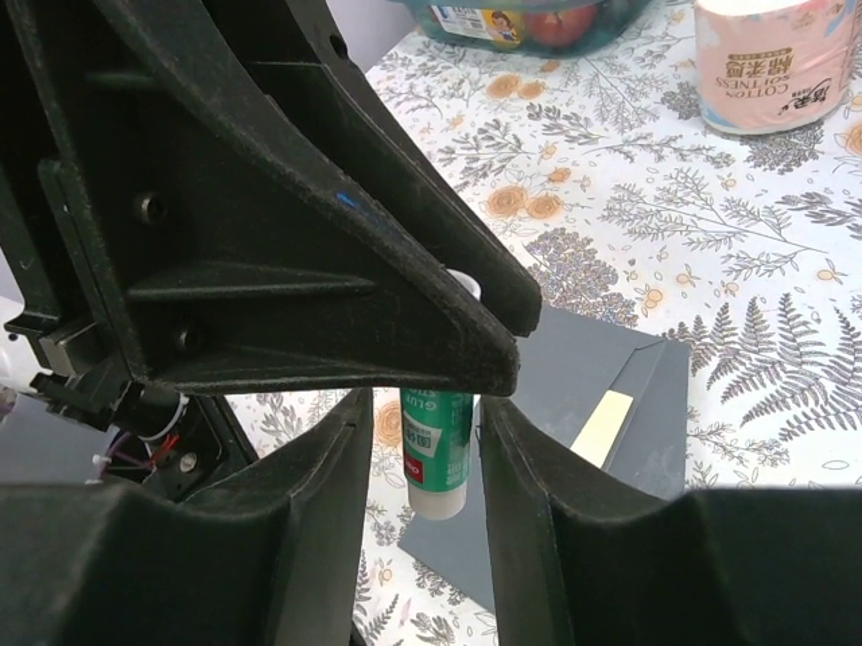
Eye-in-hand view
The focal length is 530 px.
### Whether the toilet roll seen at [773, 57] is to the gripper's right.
Yes

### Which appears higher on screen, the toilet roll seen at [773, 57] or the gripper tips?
In the shot, the toilet roll seen at [773, 57] appears higher than the gripper tips.

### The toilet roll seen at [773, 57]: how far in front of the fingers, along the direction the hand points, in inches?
12.0 inches in the pointing direction.

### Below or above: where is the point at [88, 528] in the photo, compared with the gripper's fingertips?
In the photo, the point at [88, 528] is below the gripper's fingertips.

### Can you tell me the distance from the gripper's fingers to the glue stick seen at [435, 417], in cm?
Something like 1.7 centimetres.

